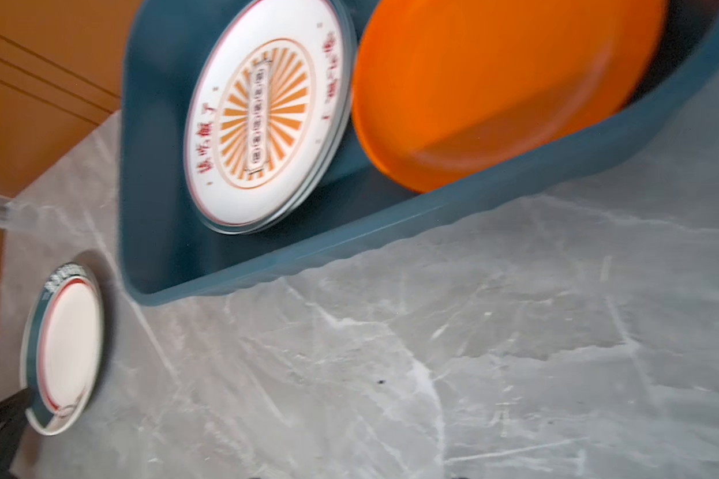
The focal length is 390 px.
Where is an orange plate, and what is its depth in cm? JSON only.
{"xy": [509, 44], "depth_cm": 20.3}
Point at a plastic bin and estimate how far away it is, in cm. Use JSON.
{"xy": [182, 260], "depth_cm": 31.7}
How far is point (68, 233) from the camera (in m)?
0.515
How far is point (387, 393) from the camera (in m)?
0.233
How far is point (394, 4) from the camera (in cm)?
23.1
